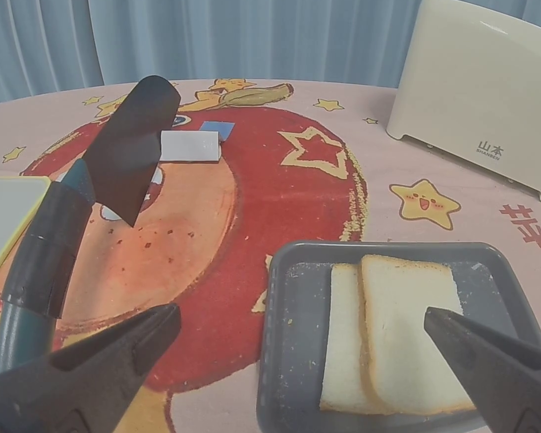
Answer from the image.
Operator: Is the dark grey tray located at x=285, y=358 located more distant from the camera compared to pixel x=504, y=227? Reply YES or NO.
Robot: NO.
